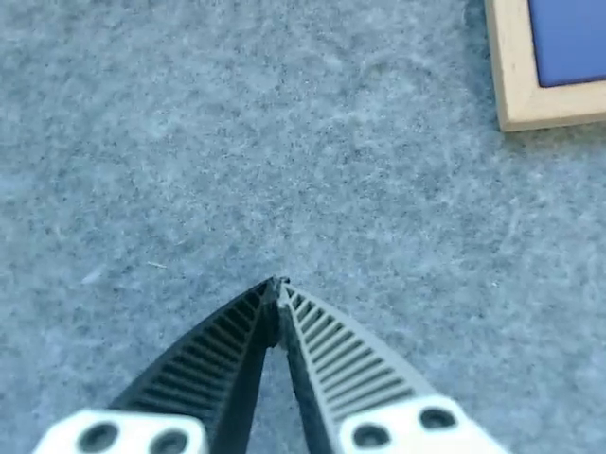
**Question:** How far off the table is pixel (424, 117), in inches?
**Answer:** 0.0 inches

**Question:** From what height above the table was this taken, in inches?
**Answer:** 5.3 inches

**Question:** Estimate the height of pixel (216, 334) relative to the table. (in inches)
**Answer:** 1.3 inches

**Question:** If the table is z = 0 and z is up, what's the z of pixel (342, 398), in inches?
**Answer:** 1.9 inches

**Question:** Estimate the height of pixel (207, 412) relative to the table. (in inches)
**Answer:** 2.2 inches

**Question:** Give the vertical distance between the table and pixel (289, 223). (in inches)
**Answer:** 0.0 inches

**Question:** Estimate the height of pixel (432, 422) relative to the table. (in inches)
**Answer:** 2.1 inches

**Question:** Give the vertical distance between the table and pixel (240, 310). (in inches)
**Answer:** 0.8 inches

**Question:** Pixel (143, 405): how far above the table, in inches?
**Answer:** 2.3 inches

